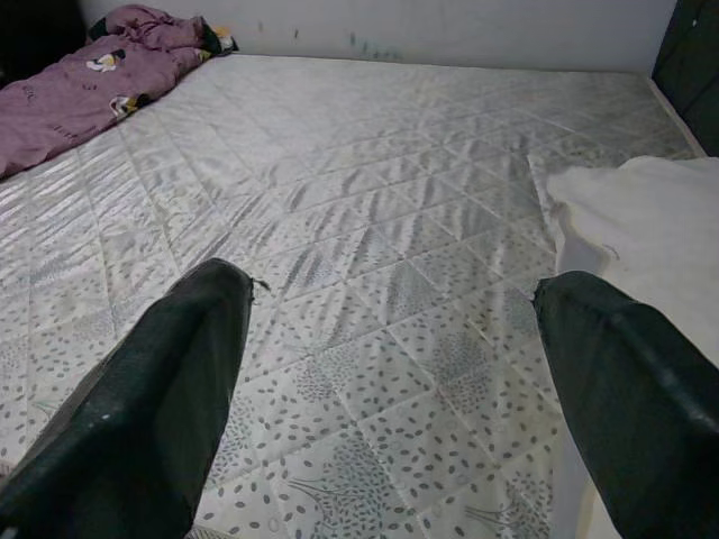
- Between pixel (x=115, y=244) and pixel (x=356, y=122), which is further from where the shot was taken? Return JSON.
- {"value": "pixel (x=356, y=122)"}
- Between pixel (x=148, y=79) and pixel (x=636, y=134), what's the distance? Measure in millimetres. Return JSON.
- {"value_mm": 1219}
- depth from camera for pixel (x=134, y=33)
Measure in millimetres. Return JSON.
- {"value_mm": 1469}
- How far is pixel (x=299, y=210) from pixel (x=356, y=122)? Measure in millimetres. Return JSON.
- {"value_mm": 379}
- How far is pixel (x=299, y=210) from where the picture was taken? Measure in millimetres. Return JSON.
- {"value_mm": 765}
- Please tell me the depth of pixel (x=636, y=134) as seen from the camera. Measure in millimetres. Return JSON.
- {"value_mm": 962}
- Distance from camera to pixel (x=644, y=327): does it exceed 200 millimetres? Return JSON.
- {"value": false}
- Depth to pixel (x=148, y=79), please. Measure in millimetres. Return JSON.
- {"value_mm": 1236}
